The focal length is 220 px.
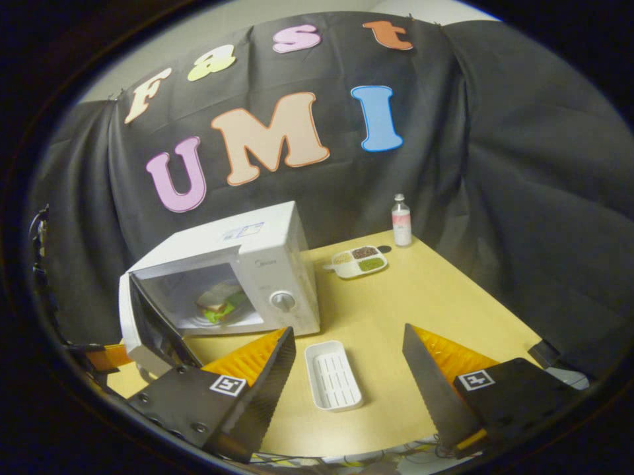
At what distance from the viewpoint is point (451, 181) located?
2.195 ft

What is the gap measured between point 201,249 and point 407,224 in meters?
0.559

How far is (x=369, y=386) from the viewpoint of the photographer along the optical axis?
0.255 meters

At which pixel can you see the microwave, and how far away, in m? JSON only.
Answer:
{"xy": [252, 257], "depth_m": 0.322}

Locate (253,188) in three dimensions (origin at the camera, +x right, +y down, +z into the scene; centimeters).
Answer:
(-21.0, -18.2, 65.7)

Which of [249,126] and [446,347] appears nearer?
[446,347]

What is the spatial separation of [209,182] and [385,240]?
65.4cm

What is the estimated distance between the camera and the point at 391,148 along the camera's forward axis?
0.624 meters

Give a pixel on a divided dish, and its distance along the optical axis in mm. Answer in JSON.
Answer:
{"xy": [358, 261], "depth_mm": 613}

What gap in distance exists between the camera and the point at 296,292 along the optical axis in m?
0.352

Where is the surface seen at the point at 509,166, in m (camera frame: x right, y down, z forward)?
(0.645, -0.292, 0.452)

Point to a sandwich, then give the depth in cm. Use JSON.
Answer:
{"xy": [219, 303], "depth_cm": 44.8}

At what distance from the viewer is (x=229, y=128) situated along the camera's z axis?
0.564m

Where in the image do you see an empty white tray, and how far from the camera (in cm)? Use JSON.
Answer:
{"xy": [333, 375], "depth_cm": 28.6}

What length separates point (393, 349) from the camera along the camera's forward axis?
1.031 feet

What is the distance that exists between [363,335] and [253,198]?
1.850ft

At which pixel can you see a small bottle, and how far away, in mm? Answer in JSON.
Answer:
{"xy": [401, 221], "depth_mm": 597}

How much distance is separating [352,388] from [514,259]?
0.771 meters

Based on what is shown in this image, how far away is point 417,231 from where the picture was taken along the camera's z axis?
0.754 meters

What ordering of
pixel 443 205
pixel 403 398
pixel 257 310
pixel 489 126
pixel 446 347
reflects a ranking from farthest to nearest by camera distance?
pixel 443 205 → pixel 489 126 → pixel 257 310 → pixel 403 398 → pixel 446 347

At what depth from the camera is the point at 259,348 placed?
0.108 meters

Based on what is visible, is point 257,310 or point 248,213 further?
point 248,213
